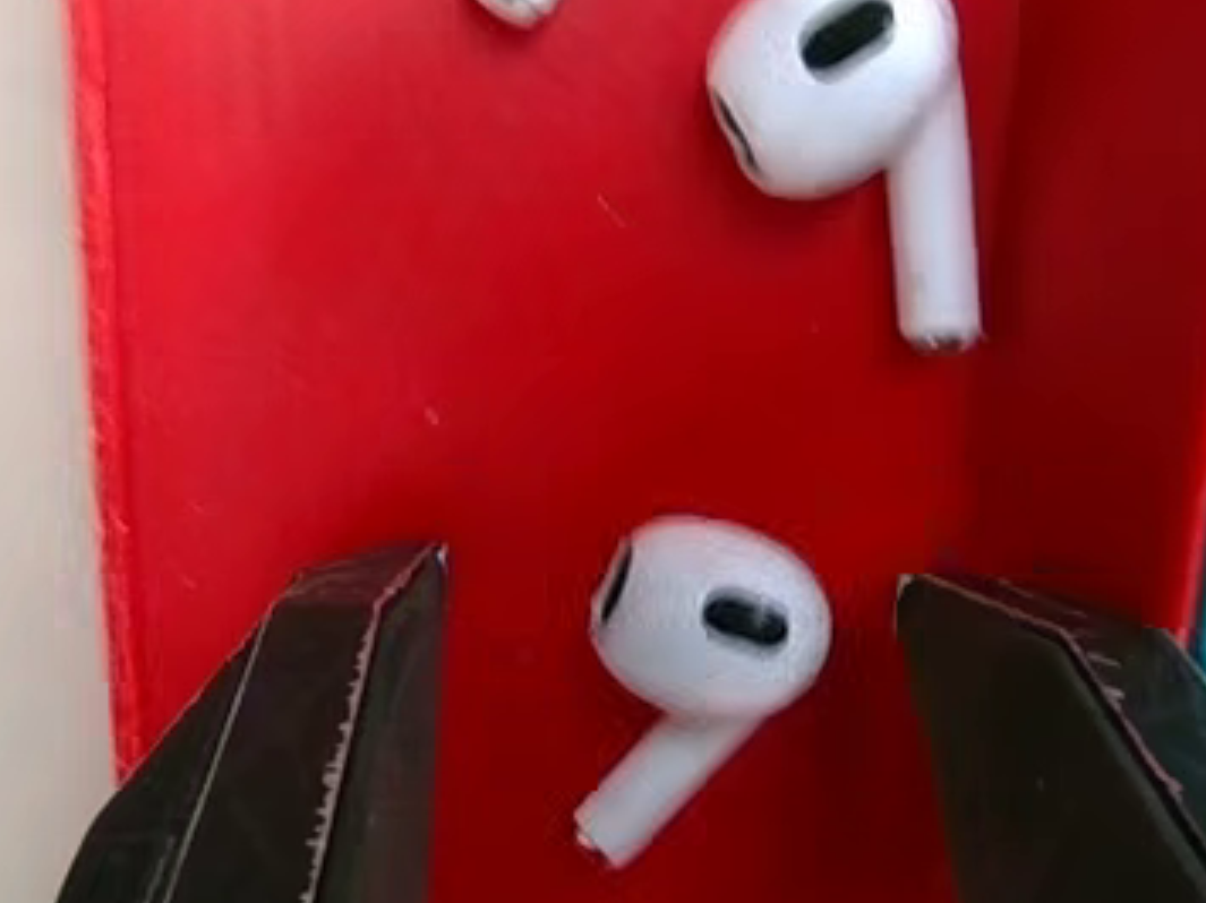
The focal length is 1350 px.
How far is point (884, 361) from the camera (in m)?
0.108
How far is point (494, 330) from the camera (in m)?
0.102
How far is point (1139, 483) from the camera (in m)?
0.090
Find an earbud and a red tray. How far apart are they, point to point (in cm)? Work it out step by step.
Earbud: pixel (684, 653), depth ≈ 10.1 cm
Red tray: pixel (331, 215), depth ≈ 9.8 cm
Difference in the image plane ≈ 4.2 cm
Depth difference = 10.1 - 9.8 = 0.3 cm
Straight-line distance = √(difference in the image plane² + depth difference²) = √(4.2² + 0.3²) = 4.2 cm
